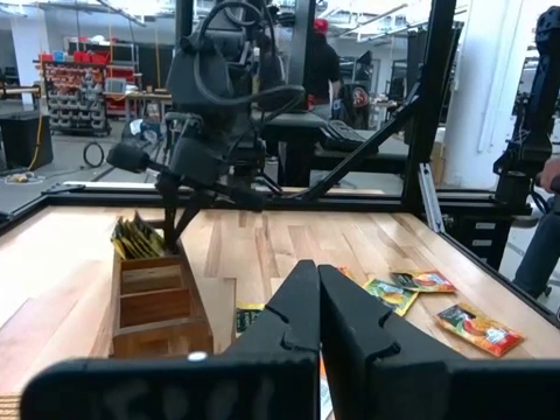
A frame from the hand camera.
**Question:** Report the depth value at point (529,378). Answer in millimetres.
**Answer:** 36 mm.

**Question:** Report the depth value at point (328,256). Answer in millimetres.
**Answer:** 523 mm.

**Question:** Report the depth value at point (125,372). Answer in millimetres.
**Answer:** 36 mm.

**Question:** Report the depth value at point (461,344). Answer in millimetres.
**Answer:** 363 mm.

**Question:** Report the depth value at point (305,208). Answer in millimetres.
**Answer:** 721 mm.

